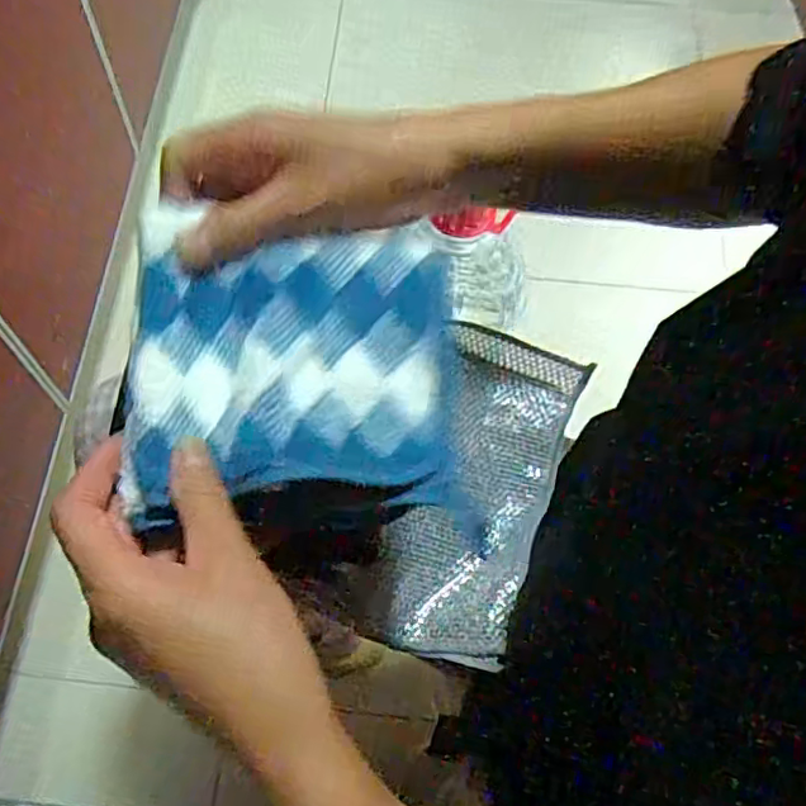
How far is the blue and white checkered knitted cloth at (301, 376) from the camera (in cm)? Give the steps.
Opposite edges: (125, 376), (456, 376)
Real size ≈ 14.3 cm
Size in pixels = 456 − 125 = 331 px
Focal length ≈ 720 px
Depth = focal length × real size / size in pixels = 720 × 14.3 / 331 = 31.1 cm
